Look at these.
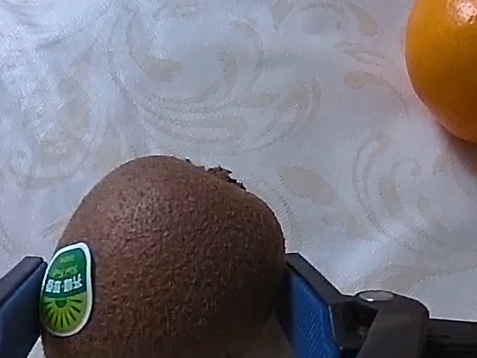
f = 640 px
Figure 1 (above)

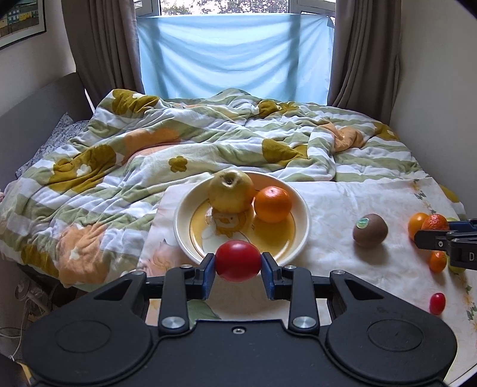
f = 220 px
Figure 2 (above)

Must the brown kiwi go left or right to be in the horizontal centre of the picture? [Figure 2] left
